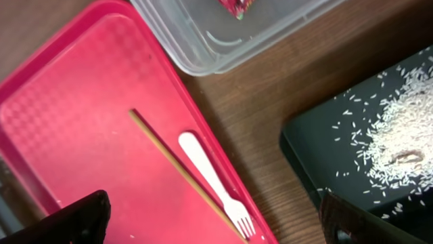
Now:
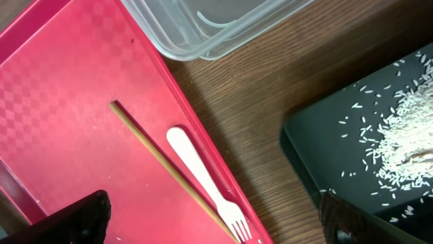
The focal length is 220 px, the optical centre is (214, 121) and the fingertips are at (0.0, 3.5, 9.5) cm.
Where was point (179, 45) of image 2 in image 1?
[195, 62]
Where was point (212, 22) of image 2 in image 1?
[220, 41]
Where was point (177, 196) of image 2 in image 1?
[187, 195]
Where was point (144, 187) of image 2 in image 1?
[157, 187]
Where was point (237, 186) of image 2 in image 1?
[242, 186]
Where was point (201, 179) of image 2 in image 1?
[209, 179]
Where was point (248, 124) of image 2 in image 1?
[251, 129]
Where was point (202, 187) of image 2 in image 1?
[210, 187]
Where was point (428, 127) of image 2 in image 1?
[410, 130]
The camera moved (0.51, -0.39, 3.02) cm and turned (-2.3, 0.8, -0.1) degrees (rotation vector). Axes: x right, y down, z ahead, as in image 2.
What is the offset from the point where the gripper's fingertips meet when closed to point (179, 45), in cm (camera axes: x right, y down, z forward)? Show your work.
In image 1: (195, 62)
Lens distortion: small
Corrected for the turn = (195, 62) rotated by (2.3, -0.8, 0.1) degrees = (192, 52)
Parallax in x = 192 − 179 = 13 px
Pixels from centre = 192 − 214 = -22 px
Depth = (focal length × move right − pixels from centre × move ahead) / parallax = (220 × 0.51 − (-22) × 3.02) / 13 = (112.2 − (-66.44)) / 13 = 178.64 / 13 = 13.7 cm
Right of the camera = (x − centre x) × depth / focal length = (179 − 214) × 13.7 / 220 = -2.2 cm
Down from the camera = (y − centre y) × depth / focal length = (45 − 121) × 13.7 / 220 = -4.7 cm
From the fingertips = (right, down, depth) − fingertips = (-2.2, -4.7, 13.7) − (0.0, 3.5, 9.5) = (-2.2, -8.2, 4.2) cm
Between the fingers? no
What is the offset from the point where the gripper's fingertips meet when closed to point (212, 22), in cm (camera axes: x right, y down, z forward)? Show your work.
In image 1: (220, 41)
Lens distortion: small
Corrected for the turn = (220, 41) rotated by (2.3, -0.8, 0.1) degrees = (217, 31)
Parallax in y = 31 − 22 = 9 px, too small to triangulate
Depth by eye ≈ 20.8 cm
Right of the camera = (x − centre x) × depth / focal length = (212 − 214) × 20.8 / 220 = -0.2 cm
Down from the camera = (y − centre y) × depth / focal length = (22 − 121) × 20.8 / 220 = -9.4 cm
From the fingertips = (right, down, depth) − fingertips = (-0.2, -9.4, 20.8) − (0.0, 3.5, 9.5) = (-0.2, -12.9, 11.3) cm
Between the fingers? no
